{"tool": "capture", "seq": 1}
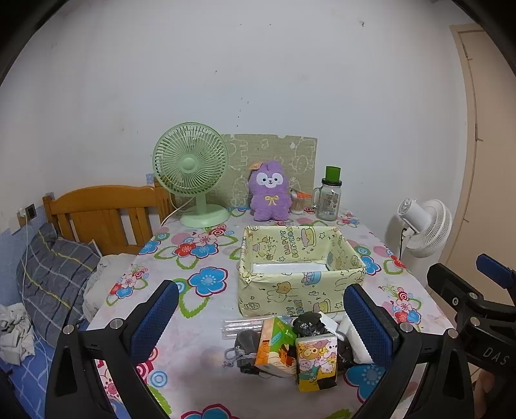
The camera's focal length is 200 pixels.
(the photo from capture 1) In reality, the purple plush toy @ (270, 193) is 13.9 centimetres wide.
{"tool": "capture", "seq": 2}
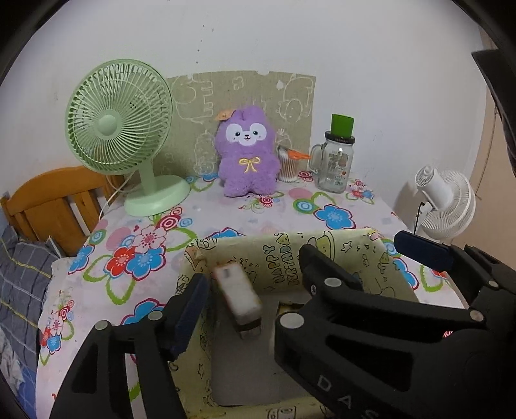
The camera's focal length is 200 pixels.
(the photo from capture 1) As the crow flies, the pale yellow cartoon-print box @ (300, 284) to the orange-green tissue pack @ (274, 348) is 9.9 centimetres.
